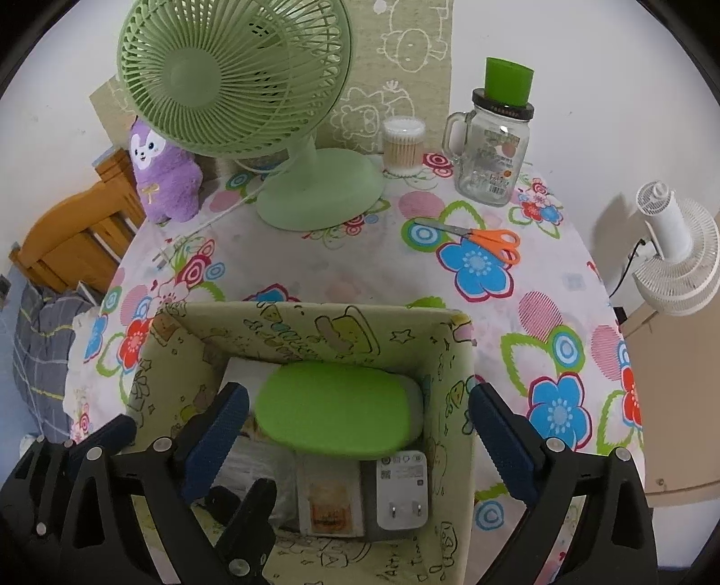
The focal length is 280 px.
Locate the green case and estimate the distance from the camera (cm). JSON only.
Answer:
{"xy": [340, 407], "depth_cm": 15.9}

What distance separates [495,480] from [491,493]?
0.011 metres

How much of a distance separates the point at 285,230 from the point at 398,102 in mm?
254

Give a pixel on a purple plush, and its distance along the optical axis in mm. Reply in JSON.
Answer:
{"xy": [164, 176], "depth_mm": 295}

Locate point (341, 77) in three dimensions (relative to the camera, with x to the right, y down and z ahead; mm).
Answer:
(-12, -165, 147)

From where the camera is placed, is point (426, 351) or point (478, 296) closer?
point (426, 351)

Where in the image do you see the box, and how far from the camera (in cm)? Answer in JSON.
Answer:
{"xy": [311, 322], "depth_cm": 14.9}

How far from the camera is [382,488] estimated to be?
12.4 cm

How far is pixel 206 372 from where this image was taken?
19.3 cm

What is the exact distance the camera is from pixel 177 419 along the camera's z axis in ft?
0.510

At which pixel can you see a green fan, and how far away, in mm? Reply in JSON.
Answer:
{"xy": [252, 90], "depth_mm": 136}

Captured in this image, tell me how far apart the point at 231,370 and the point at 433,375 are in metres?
0.143

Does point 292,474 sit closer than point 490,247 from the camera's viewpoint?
Yes

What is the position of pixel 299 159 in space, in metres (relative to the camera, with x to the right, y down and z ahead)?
(-0.071, -0.179, 0.293)

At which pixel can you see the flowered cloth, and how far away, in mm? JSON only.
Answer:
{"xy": [315, 266], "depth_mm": 283}

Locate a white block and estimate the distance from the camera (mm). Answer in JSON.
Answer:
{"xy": [241, 376], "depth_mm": 185}

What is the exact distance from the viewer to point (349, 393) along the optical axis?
0.164 m

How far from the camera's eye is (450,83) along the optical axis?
0.927ft

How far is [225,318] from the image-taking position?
15.3 centimetres

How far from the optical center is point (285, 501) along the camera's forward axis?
148 millimetres

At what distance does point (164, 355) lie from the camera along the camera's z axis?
153mm

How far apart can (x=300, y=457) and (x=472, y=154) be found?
342 millimetres

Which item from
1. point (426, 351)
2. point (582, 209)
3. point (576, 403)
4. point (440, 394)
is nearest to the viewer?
point (440, 394)
